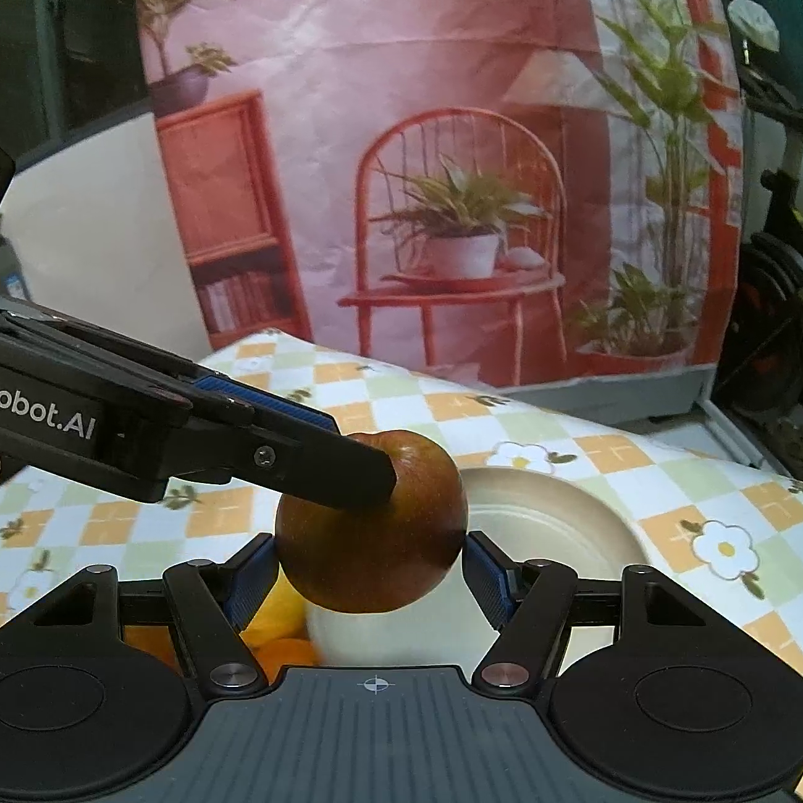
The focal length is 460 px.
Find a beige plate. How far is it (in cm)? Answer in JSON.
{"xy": [533, 514], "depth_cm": 29.3}
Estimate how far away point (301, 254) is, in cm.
80.3
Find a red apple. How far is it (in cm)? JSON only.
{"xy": [376, 559], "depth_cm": 12.1}
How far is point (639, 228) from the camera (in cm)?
78.7
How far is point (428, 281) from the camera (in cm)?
85.0
